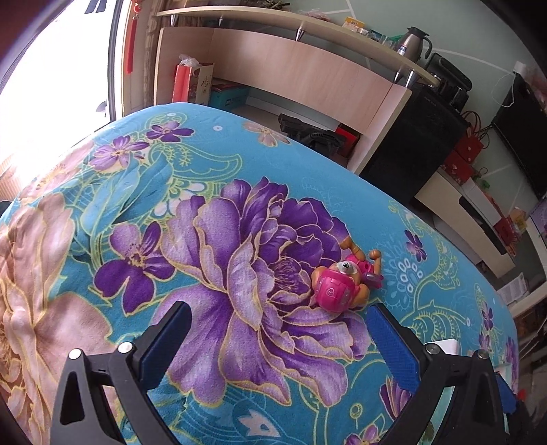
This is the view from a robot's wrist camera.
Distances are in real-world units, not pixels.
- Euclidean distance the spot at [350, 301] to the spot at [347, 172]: 0.221 m
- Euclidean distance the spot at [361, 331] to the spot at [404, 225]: 0.175 m
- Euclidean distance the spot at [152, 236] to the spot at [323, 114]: 1.436 m
